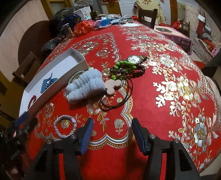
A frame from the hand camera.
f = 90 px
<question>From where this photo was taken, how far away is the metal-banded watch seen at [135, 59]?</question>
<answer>The camera is separated from the metal-banded watch seen at [135, 59] by 201 mm.</answer>
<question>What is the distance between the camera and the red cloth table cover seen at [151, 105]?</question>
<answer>From the viewpoint of this photo, the red cloth table cover seen at [151, 105] is 143 mm away.</answer>
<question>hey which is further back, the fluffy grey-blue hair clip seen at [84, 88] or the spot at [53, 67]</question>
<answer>Looking at the fluffy grey-blue hair clip seen at [84, 88] and the spot at [53, 67], the one further back is the spot at [53, 67].</answer>
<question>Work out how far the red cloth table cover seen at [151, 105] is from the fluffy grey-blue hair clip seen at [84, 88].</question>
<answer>The distance separating the red cloth table cover seen at [151, 105] and the fluffy grey-blue hair clip seen at [84, 88] is roughly 130 mm.</answer>
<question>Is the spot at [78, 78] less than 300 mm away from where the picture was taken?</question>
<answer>yes</answer>
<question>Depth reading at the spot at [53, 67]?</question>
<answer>The spot at [53, 67] appears at a camera distance of 325 mm.</answer>
